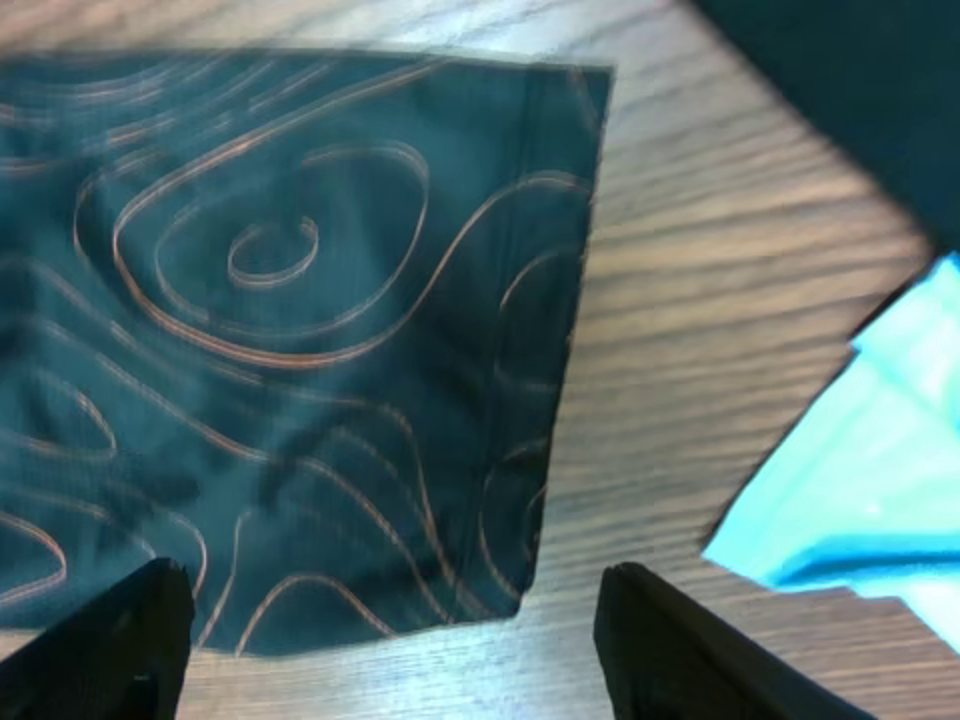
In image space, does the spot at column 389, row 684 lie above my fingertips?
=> No.
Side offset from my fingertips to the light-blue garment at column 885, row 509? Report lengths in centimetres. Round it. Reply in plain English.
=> Lining my fingers up with the light-blue garment at column 885, row 509 takes a sideways move of 14 cm right.
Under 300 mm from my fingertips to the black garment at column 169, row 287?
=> Yes.
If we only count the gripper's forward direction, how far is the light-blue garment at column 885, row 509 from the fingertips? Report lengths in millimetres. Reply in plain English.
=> For the fingertips to be even with the light-blue garment at column 885, row 509, the arm must advance 75 mm.
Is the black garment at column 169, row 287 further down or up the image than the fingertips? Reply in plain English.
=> The black garment at column 169, row 287 is further up in the image.
